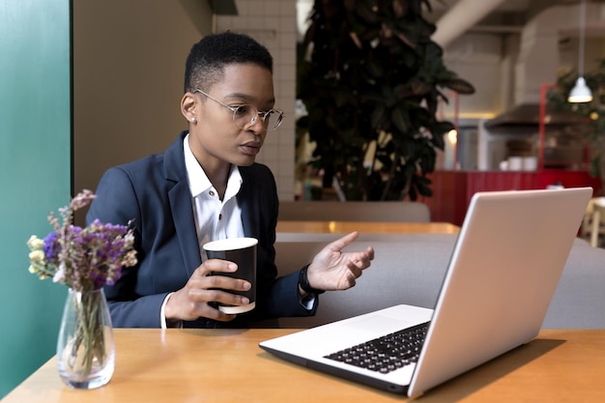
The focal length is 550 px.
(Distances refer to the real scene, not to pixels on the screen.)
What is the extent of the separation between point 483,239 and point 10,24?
4.02ft

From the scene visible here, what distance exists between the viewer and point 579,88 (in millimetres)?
8109

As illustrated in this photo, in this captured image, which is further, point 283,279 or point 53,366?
point 283,279

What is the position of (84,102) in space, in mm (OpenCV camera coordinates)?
(-602, -272, 1511)

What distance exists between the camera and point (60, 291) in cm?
141

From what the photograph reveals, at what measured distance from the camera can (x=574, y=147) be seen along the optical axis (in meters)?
11.4

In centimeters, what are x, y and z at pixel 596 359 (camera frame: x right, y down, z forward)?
(51, 28, 95)

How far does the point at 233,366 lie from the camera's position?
0.88 meters

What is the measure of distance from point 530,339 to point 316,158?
3.50 metres

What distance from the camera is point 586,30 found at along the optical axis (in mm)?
9688

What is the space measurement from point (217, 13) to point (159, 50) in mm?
2163

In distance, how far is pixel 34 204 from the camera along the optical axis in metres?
1.38

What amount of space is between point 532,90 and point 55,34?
1114 centimetres

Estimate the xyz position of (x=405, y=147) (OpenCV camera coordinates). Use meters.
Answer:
(0.76, -0.40, 4.03)

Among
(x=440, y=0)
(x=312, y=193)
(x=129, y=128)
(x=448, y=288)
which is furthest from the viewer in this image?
(x=312, y=193)

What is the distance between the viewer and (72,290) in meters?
0.75

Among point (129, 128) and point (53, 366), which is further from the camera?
point (129, 128)

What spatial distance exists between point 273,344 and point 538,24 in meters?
10.5

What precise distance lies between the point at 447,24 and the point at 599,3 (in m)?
2.54

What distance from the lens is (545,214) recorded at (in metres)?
0.82

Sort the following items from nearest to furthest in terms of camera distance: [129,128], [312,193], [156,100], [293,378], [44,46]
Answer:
[293,378] → [44,46] → [129,128] → [156,100] → [312,193]

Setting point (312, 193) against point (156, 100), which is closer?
point (156, 100)

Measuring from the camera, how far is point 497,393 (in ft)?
2.60
